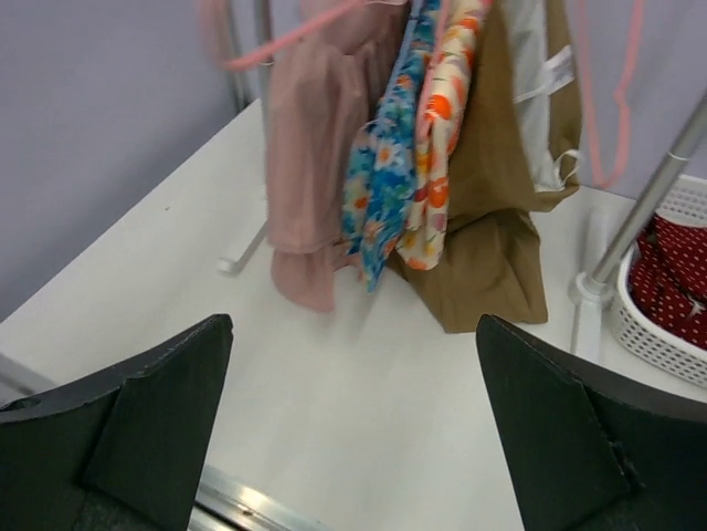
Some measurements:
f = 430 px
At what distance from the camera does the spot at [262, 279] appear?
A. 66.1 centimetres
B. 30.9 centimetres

A

